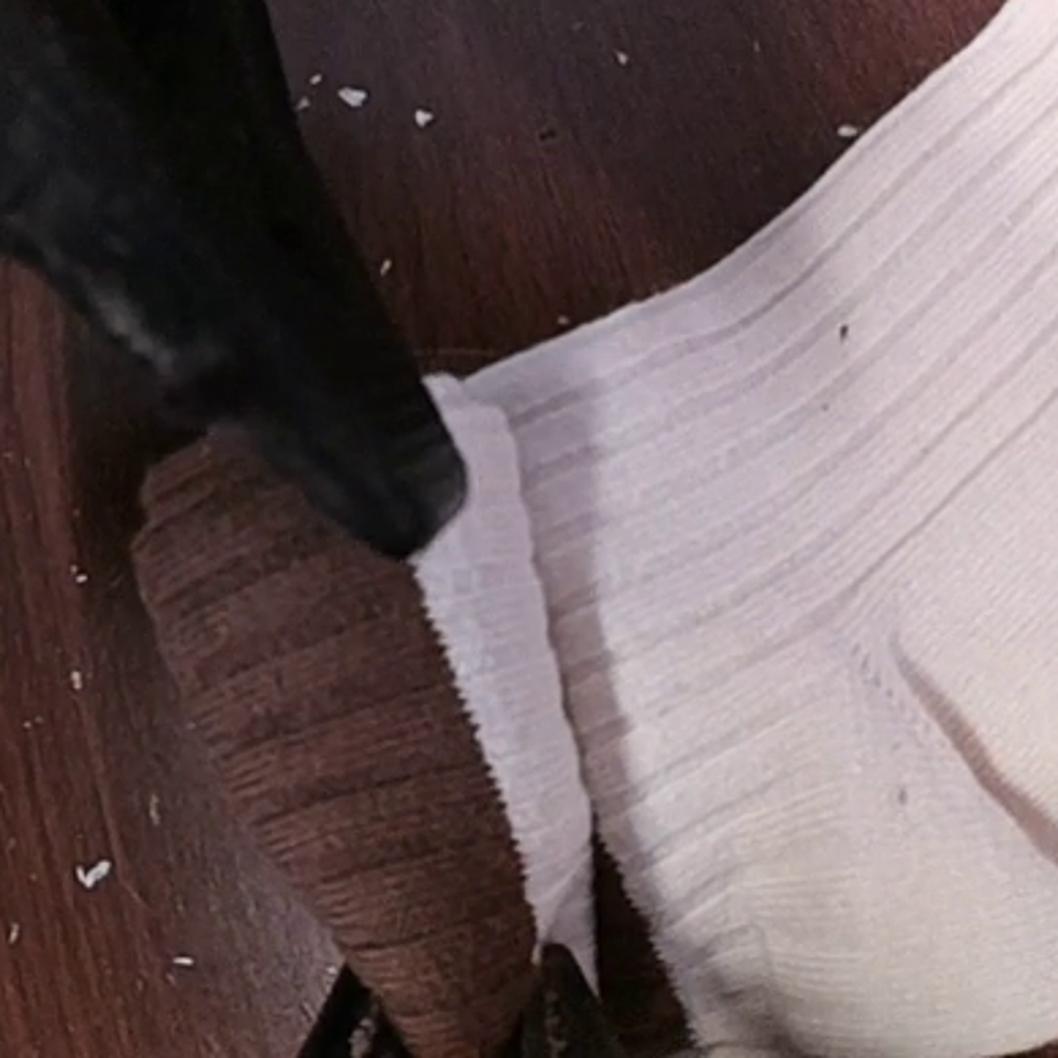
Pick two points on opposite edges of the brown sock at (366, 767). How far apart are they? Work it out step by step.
Actual size ≈ 3.2 cm
Opposite edges: (231, 801), (566, 717)
Apparent size = √((566 − 231)² + (801 − 717)²) = 345 px
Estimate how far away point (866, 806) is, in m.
0.083
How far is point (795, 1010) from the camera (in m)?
0.081
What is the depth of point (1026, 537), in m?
0.085
